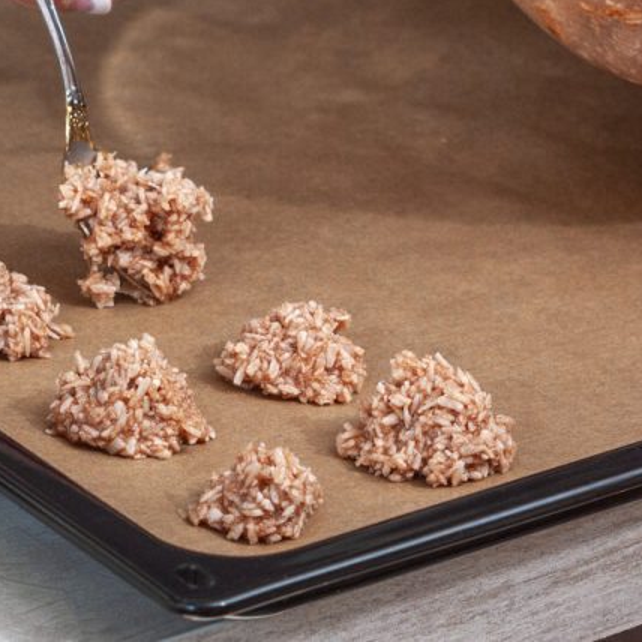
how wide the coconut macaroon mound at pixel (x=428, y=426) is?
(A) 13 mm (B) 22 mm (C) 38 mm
C
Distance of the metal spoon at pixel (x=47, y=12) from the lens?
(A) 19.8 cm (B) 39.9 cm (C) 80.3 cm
C
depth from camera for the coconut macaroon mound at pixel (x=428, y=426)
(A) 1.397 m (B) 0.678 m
B
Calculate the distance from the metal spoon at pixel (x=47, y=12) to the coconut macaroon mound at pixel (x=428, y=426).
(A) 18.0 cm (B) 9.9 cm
A
